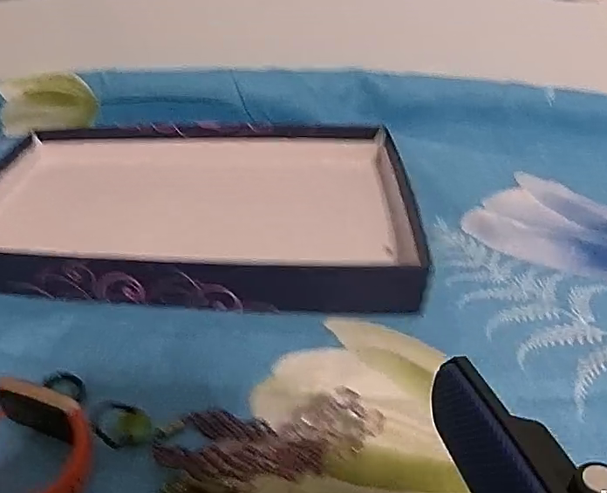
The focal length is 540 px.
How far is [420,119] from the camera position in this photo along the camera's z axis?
48.9 centimetres

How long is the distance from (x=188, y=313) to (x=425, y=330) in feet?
0.394

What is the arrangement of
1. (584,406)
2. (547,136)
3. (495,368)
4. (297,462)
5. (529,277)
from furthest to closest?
(547,136) → (529,277) → (495,368) → (584,406) → (297,462)

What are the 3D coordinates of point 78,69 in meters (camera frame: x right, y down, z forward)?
(-0.232, -0.186, 0.501)

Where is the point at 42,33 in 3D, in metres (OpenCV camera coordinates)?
(-0.268, -0.225, 0.480)

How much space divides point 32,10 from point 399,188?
0.416 m

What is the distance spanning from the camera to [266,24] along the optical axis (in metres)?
0.475

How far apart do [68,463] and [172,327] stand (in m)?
0.099

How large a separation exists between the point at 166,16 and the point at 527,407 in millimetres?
452

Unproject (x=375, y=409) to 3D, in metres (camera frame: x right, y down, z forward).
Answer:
(0.032, 0.069, 0.221)

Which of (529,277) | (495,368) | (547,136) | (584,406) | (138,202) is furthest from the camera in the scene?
(547,136)

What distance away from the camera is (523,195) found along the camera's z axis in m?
0.382

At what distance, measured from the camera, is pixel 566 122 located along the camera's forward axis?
480 millimetres

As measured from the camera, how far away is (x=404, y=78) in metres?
0.486

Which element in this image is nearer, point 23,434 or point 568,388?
point 23,434

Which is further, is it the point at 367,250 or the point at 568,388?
the point at 367,250

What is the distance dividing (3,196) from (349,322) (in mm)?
278

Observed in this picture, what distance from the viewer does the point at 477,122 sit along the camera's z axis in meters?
0.486

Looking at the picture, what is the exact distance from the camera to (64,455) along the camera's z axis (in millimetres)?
190

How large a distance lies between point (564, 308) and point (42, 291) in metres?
0.291

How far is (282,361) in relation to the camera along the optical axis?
24.3 centimetres

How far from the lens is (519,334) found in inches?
10.20

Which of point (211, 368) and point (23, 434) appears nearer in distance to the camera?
point (23, 434)
